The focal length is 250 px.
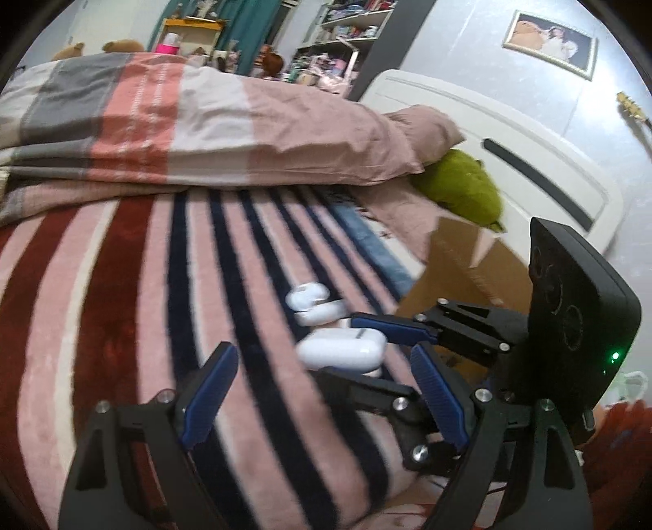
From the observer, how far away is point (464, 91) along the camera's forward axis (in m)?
0.762

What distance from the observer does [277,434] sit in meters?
0.186

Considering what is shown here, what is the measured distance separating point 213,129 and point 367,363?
0.467 metres

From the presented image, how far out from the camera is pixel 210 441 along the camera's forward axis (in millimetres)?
156

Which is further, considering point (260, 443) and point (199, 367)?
point (199, 367)

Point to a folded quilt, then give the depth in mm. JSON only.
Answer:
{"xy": [183, 131], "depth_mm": 351}

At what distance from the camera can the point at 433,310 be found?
0.174 m

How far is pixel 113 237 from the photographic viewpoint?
0.258 meters

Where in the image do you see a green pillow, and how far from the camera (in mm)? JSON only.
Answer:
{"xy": [465, 188], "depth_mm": 652}

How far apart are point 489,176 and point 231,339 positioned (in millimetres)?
904

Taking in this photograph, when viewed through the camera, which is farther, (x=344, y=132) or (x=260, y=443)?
(x=344, y=132)

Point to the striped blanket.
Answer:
(102, 306)

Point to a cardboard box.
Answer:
[469, 269]

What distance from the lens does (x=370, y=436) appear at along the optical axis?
0.214 metres

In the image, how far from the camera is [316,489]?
157 mm

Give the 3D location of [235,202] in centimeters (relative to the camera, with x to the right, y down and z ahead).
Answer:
(-17.5, -14.5, 45.9)

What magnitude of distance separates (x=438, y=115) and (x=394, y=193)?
307mm

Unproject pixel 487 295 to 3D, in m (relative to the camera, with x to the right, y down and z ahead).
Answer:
(0.151, 0.018, 0.197)

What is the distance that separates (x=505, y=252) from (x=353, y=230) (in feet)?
1.071

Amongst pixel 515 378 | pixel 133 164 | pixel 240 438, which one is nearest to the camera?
pixel 515 378

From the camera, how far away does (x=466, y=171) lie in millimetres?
658
